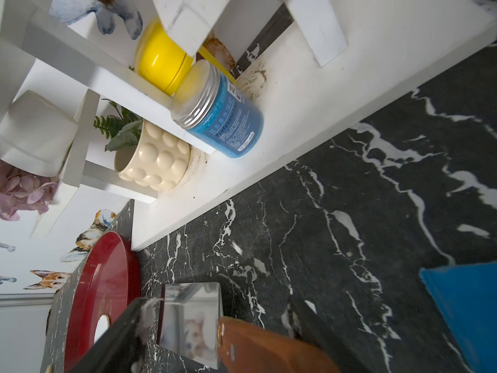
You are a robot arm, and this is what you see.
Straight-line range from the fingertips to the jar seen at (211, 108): 15.5 centimetres.
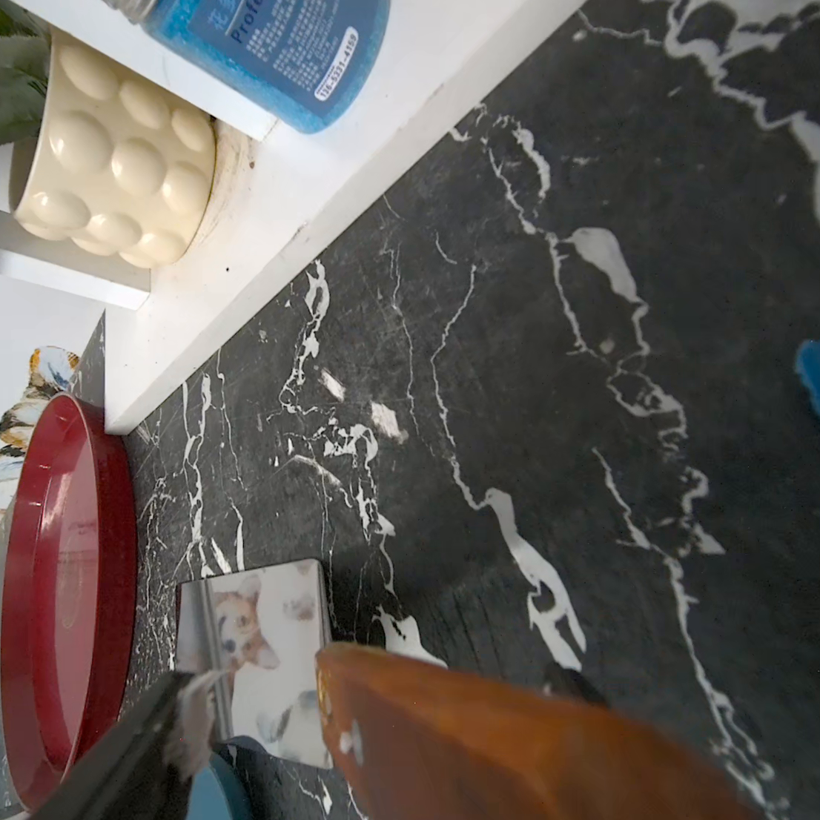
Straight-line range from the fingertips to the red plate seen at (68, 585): 44.7 centimetres.
